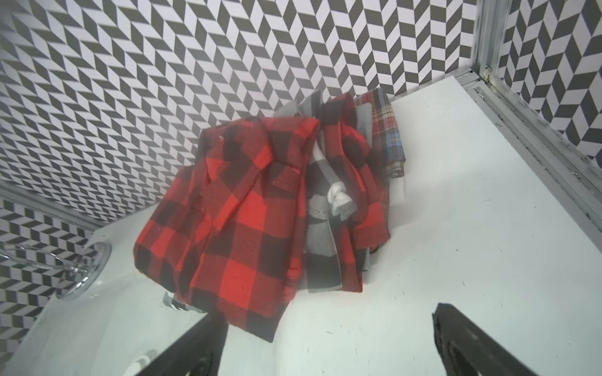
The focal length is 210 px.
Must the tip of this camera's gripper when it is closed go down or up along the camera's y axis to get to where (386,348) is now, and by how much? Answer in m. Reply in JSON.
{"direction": "down", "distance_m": 0.098}

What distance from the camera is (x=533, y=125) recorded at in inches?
11.60

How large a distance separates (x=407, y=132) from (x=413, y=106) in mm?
60

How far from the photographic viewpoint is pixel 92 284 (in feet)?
1.750

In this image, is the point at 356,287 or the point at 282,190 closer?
the point at 282,190

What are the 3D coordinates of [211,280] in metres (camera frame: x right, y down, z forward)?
(-0.098, 0.083, 0.214)

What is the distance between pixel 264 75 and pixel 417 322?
1.388 feet

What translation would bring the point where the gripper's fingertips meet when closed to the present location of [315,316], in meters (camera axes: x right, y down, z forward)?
(0.004, 0.091, 0.164)

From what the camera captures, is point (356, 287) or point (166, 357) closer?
point (166, 357)

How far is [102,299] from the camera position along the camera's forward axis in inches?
18.94

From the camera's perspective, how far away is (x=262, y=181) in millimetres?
215

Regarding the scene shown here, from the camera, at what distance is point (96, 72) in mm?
380

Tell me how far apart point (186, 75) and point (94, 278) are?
0.545m

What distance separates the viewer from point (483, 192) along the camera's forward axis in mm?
258

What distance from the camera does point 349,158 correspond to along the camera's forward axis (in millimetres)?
231

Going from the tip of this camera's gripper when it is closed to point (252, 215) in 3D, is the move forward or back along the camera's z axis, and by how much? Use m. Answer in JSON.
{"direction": "forward", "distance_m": 0.119}

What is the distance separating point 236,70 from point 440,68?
14.85 inches

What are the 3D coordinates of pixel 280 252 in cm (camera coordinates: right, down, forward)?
(-2.6, 5.3, 20.0)

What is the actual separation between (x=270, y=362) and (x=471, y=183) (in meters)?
0.326

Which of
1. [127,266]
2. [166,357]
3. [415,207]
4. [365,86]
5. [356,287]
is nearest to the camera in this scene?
[166,357]

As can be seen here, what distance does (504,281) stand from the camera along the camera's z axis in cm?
20.7

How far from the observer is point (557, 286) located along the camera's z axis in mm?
191

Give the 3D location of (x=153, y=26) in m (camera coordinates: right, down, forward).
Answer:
(-0.245, -0.246, 0.333)

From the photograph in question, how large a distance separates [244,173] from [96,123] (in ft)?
1.552

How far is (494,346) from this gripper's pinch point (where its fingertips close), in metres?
0.061

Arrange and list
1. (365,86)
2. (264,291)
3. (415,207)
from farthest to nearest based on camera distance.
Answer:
(365,86) → (415,207) → (264,291)
